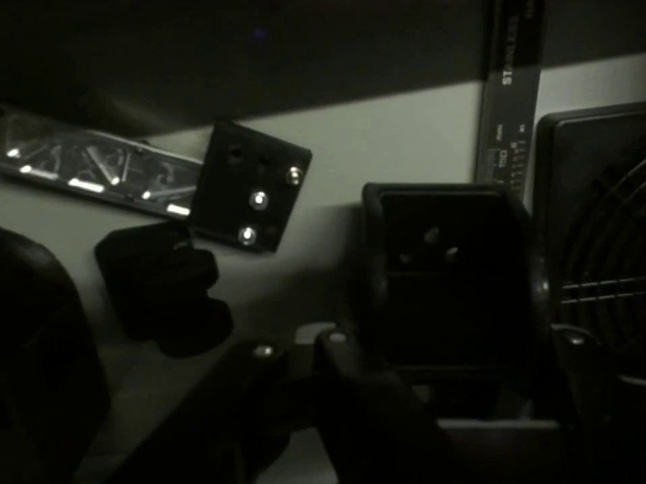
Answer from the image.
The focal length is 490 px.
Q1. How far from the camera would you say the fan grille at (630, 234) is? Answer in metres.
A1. 0.165

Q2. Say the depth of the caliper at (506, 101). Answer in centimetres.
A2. 15.3

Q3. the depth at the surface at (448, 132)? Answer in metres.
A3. 0.161

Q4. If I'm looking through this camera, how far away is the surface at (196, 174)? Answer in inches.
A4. 6.3

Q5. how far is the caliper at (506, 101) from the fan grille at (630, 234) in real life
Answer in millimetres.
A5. 64

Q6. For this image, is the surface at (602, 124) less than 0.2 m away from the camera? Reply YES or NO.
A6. YES

